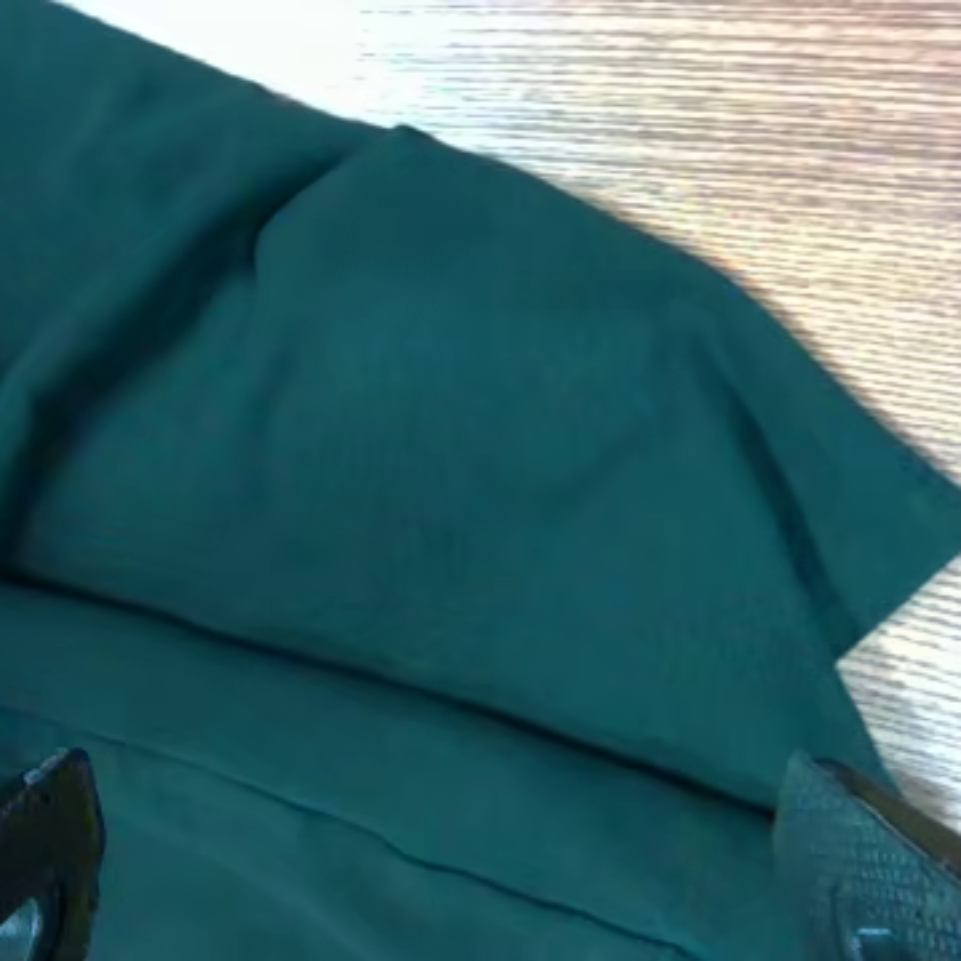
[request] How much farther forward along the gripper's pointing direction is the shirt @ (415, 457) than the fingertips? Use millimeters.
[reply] Around 130 millimeters.
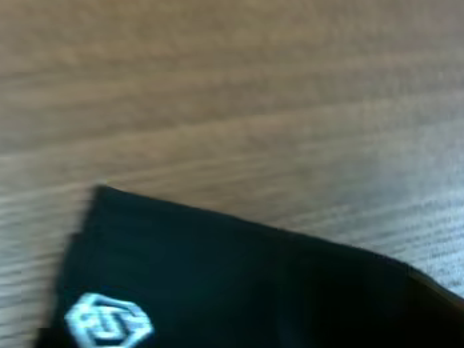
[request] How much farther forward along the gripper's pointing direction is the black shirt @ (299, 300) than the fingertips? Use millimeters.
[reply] Around 33 millimeters.
